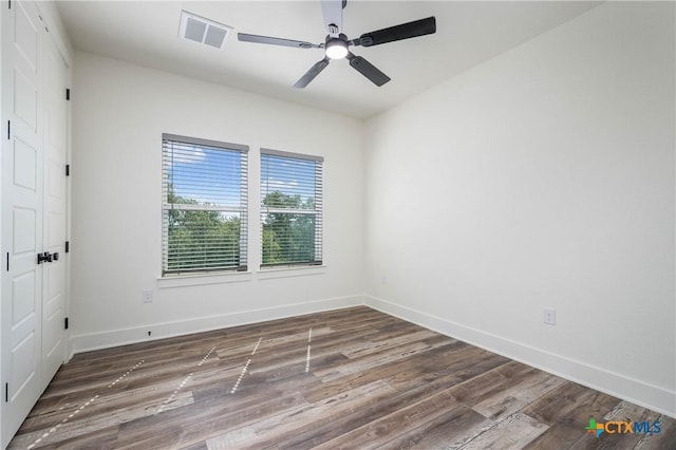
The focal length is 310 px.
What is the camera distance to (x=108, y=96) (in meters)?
2.96

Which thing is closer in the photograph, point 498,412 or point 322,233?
point 498,412

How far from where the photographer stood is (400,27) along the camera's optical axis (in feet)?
6.51

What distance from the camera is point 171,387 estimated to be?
222cm

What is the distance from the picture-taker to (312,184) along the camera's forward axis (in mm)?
4242

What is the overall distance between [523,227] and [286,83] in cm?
285

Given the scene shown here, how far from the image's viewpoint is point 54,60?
230cm

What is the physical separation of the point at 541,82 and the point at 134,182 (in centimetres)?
386

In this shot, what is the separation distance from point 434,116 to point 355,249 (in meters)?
2.09

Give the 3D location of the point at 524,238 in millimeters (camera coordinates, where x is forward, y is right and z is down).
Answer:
(2697, 1637, 116)

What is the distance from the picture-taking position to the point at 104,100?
2.94 meters

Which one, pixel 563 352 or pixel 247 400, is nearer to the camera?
pixel 247 400

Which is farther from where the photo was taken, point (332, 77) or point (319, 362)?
point (332, 77)

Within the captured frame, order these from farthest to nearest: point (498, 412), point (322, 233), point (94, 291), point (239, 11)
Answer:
point (322, 233), point (94, 291), point (239, 11), point (498, 412)

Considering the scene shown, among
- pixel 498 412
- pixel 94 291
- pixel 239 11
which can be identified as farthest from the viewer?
pixel 94 291

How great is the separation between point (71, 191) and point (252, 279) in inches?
75.7

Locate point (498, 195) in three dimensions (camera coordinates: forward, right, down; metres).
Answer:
(2.90, 1.51, -0.27)

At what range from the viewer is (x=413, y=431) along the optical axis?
174cm

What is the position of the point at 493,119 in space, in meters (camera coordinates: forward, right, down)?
(2.94, 1.49, -1.00)

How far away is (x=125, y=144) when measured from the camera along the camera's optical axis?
9.96 ft

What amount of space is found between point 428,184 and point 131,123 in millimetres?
3215

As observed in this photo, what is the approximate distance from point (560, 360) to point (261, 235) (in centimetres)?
319

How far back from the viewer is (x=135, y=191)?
3.08 metres
